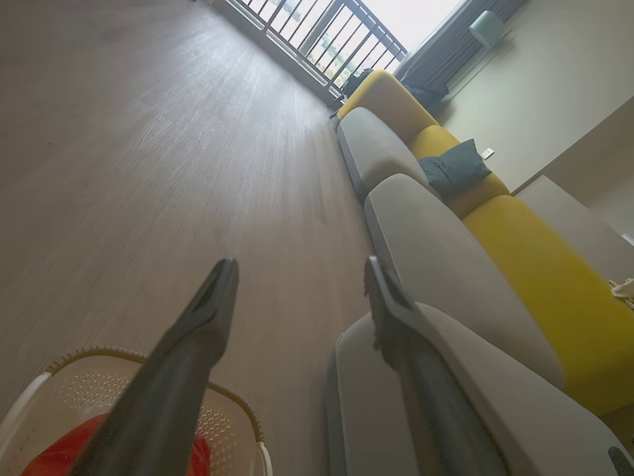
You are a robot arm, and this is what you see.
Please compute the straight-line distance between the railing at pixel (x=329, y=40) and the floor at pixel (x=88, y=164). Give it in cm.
309.5 cm
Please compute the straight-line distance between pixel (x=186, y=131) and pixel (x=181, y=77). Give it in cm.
47.7 cm
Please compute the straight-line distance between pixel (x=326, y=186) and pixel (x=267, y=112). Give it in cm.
60.9 cm
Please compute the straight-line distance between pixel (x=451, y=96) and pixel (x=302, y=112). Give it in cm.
176.4 cm
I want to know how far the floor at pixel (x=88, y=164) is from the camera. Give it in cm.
76.6 cm
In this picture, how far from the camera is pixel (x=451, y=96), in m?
3.293 m
